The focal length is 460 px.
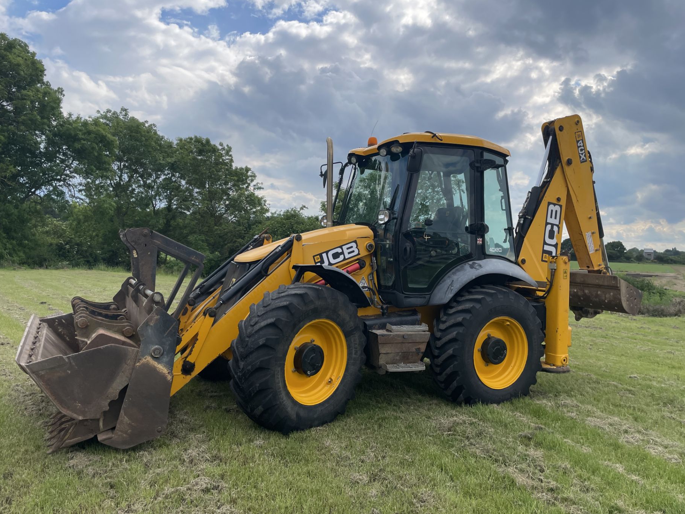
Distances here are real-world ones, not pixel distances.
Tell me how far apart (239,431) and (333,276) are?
5.08 ft

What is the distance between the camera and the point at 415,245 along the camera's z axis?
16.0 feet

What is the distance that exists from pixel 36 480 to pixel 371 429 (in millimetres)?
2401

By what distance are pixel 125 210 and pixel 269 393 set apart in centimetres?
3216

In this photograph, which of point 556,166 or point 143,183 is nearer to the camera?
point 556,166

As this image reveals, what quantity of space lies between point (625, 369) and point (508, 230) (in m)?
3.36

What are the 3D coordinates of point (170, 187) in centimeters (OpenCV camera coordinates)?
(-1210, -492, 3292)

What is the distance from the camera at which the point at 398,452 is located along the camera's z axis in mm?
3528

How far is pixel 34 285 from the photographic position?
15.3 meters

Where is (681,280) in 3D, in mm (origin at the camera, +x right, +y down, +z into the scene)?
(21982, 1534, 29856)

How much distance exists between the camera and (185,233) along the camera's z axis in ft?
104

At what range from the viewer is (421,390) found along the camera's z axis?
528cm

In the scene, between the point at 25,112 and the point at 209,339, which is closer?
the point at 209,339

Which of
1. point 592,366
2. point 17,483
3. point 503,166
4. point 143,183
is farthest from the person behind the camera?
point 143,183

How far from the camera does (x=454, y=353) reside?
15.0ft

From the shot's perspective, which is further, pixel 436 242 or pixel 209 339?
pixel 436 242

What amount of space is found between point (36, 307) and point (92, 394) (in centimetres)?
880

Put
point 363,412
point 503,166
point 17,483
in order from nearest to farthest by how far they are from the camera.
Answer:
point 17,483
point 363,412
point 503,166

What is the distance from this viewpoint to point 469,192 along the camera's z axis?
522 cm

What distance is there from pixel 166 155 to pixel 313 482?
33704 millimetres

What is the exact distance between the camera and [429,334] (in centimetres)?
458

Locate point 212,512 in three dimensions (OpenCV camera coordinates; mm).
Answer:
(-748, 1466, 2691)

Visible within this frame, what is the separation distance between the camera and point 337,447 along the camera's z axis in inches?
141
